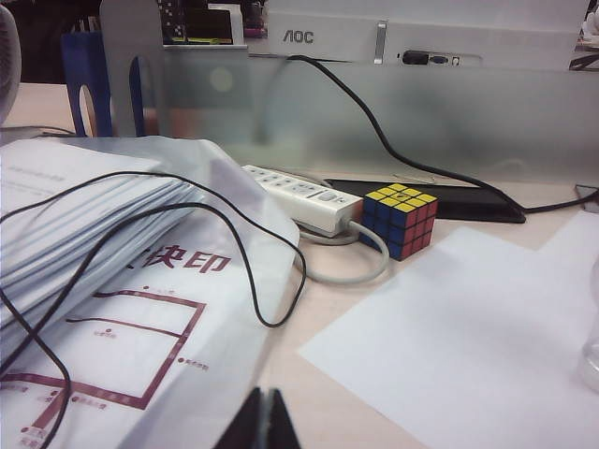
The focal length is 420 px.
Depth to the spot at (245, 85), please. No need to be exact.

63 cm, roughly.

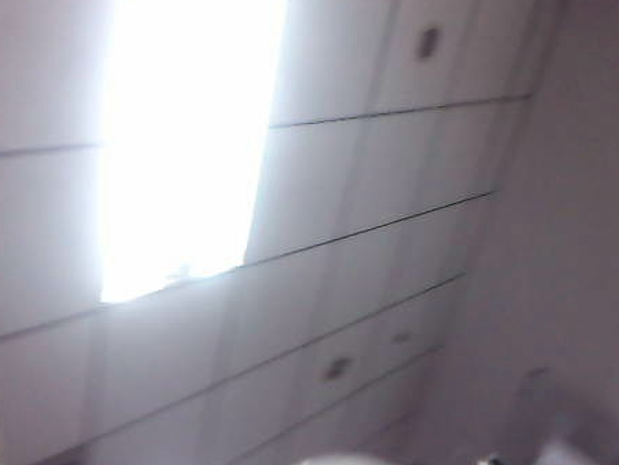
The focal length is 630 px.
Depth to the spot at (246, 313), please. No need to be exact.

266 cm, roughly.

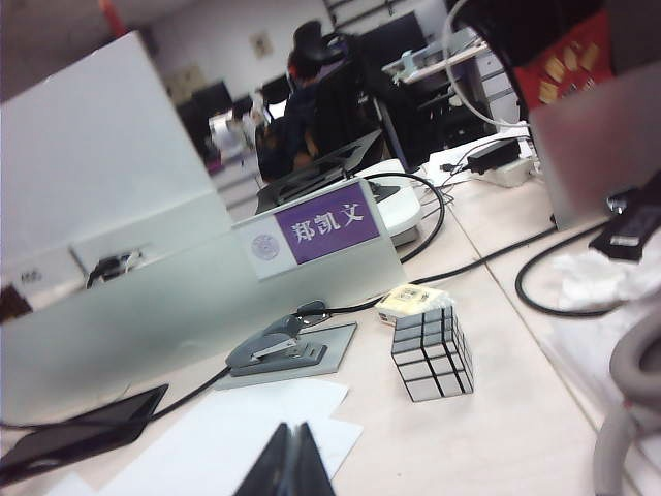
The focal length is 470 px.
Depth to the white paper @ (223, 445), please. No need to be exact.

49 cm, roughly.

